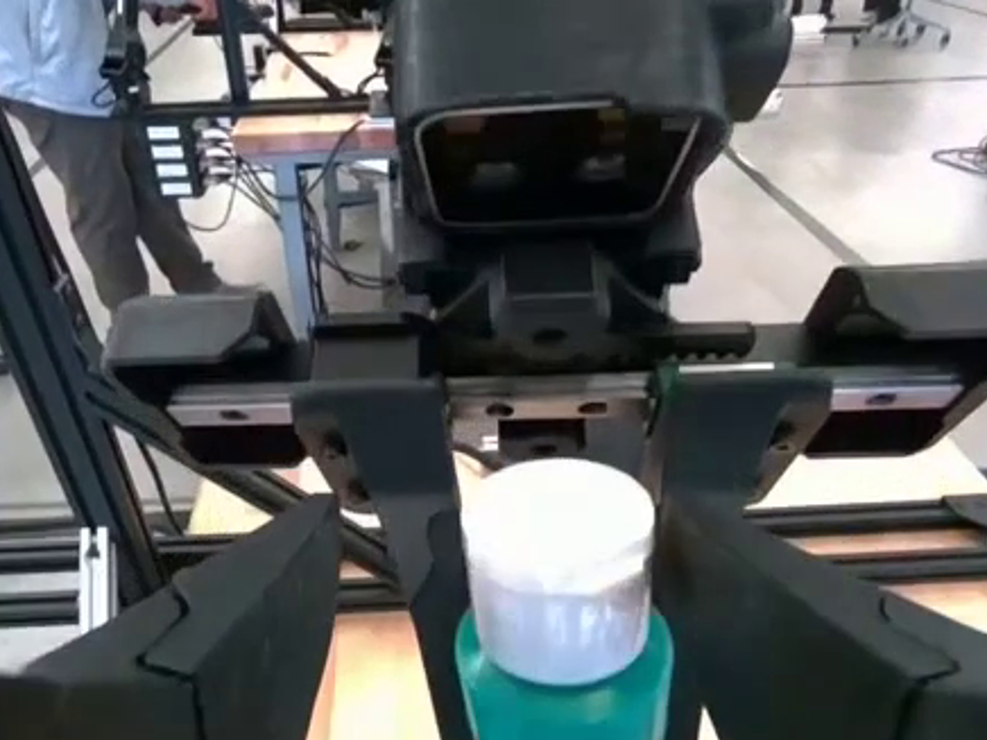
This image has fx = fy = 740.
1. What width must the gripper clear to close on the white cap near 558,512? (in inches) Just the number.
0.9
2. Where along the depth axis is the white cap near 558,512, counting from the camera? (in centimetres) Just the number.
10.4
